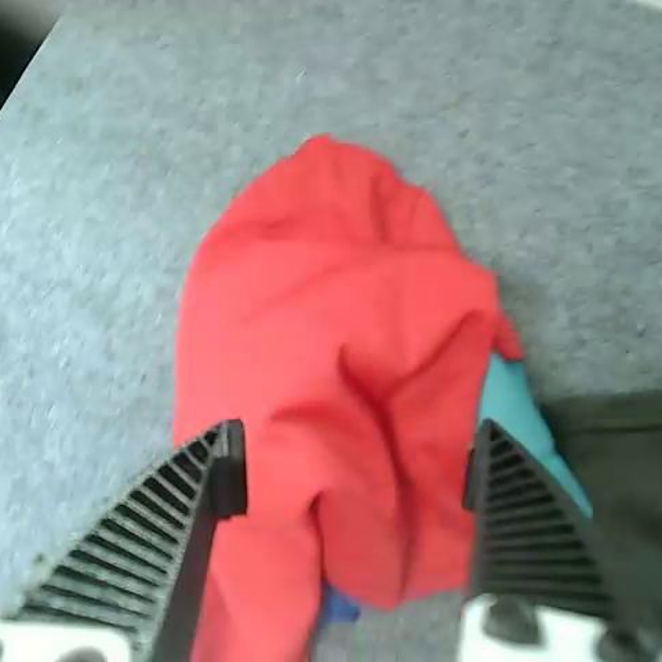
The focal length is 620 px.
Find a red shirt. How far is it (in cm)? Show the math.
Pixel: (353, 305)
Edge pixels: (177, 395), (476, 408)
Size in pixels = sqrt((476 - 177)^2 + (408 - 395)^2) = 299 px
True size: about 13.7 cm
Distance = focal length * true size / size in pixels = 620 * 13.7 / 299 = 28.4 cm
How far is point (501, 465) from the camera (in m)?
0.113
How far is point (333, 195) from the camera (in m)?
0.353
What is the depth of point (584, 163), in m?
0.359
